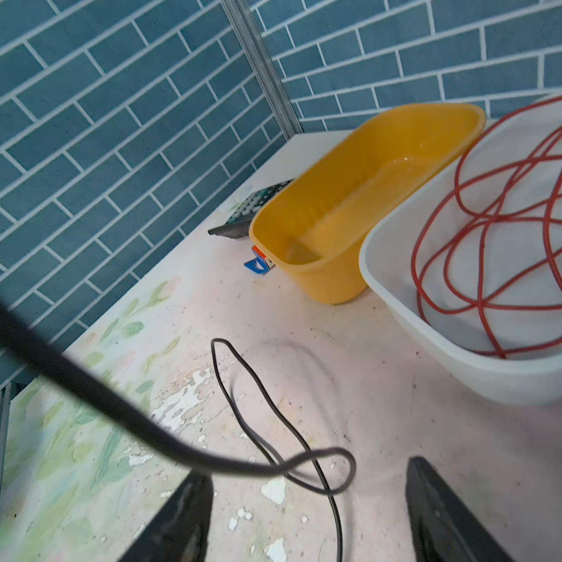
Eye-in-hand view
In the camera frame (x right, y down, z forward), what are the coordinates of the calculator if the origin is placed at the point where the gripper's fingertips meet? Use m.
-0.105, -0.140, 0.376
